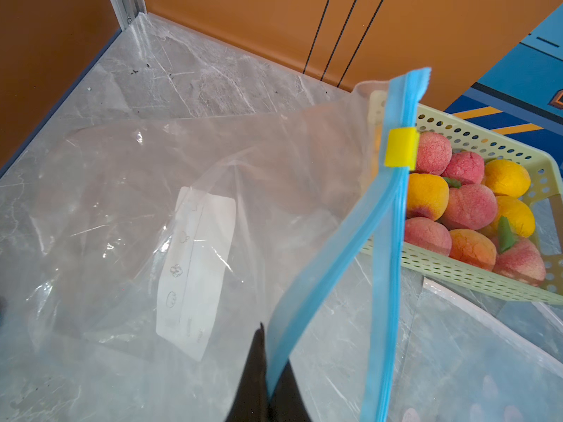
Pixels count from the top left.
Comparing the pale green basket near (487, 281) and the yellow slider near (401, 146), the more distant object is the pale green basket.
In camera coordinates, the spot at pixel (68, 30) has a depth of 33.4 cm.
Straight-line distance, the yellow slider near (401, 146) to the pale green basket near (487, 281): 32.5 cm.
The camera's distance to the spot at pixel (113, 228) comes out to 27.7 cm.
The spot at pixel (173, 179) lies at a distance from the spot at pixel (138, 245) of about 9.2 cm.
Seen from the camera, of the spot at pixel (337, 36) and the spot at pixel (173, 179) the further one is the spot at pixel (337, 36).
